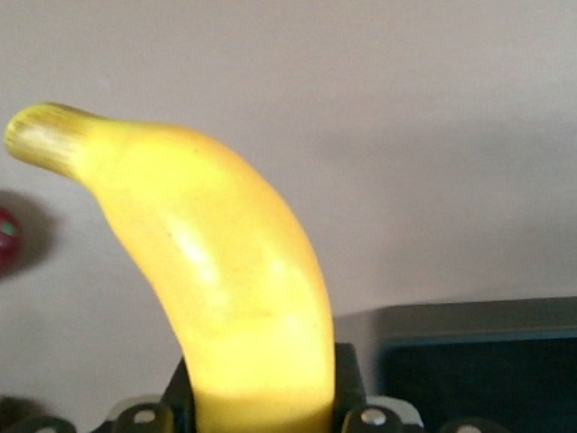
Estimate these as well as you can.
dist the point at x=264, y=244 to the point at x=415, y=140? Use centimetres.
26.5 centimetres
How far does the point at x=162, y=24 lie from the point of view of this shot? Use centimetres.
36.9 centimetres
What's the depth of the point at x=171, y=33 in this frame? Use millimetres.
369 millimetres
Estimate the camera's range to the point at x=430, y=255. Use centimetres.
36.8 centimetres
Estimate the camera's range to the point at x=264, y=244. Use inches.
4.7 inches
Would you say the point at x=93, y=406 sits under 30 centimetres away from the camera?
no
